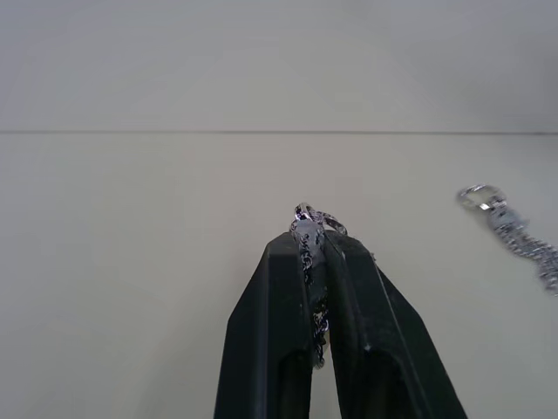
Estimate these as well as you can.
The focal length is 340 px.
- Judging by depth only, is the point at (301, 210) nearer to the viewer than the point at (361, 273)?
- No.
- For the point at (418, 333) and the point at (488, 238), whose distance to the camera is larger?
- The point at (488, 238).
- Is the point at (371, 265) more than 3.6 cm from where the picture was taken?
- Yes.
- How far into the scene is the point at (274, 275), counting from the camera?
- ~6.9 cm.
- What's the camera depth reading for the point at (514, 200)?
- ~17.6 cm.
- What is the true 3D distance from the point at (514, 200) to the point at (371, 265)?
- ~14.6 cm.
